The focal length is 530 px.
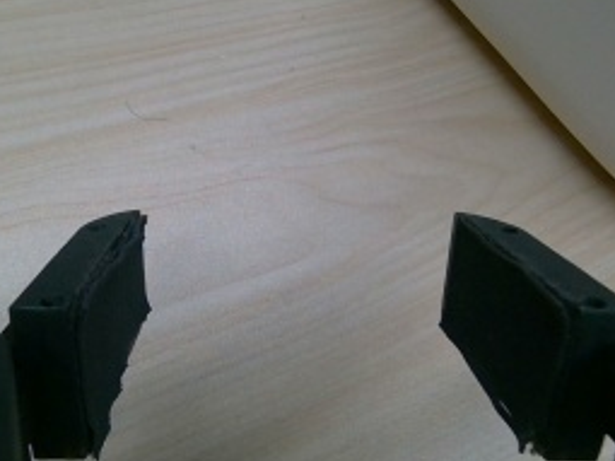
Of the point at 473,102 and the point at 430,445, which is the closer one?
the point at 430,445

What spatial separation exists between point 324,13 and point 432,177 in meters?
0.076

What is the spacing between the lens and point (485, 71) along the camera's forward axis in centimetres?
19.2

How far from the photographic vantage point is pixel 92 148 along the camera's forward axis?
145mm

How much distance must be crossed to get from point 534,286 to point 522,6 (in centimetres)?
12.6

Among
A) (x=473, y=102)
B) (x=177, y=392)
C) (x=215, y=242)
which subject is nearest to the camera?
(x=177, y=392)

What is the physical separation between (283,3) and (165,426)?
5.88 inches

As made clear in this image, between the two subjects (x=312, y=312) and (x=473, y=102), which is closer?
(x=312, y=312)

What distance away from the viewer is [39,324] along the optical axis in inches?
2.51

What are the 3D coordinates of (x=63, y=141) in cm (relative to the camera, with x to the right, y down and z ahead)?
(-7.0, -2.6, 14.4)

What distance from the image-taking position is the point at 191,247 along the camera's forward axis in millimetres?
136

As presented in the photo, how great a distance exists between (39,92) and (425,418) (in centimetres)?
14.1

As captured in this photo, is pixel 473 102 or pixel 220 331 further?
pixel 473 102

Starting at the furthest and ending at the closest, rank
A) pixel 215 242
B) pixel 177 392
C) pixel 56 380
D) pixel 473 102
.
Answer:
1. pixel 473 102
2. pixel 215 242
3. pixel 177 392
4. pixel 56 380

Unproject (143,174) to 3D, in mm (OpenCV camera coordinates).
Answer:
(-47, -16, 144)

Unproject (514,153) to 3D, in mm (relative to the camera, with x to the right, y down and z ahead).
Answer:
(66, -25, 175)

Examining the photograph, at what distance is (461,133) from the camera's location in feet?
0.574

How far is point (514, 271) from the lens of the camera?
0.082m

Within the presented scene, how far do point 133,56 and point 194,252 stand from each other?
73 millimetres

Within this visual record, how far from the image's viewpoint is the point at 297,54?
0.588 ft

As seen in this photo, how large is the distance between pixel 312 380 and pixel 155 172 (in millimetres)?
71

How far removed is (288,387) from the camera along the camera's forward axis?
4.89 inches

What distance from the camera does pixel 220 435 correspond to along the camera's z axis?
0.380 ft
